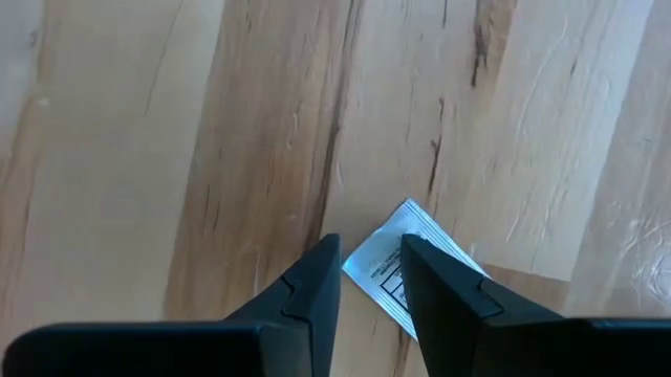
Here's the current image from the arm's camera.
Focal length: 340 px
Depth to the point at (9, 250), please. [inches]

I'd estimate 3.7 in.

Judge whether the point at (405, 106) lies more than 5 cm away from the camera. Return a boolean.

True

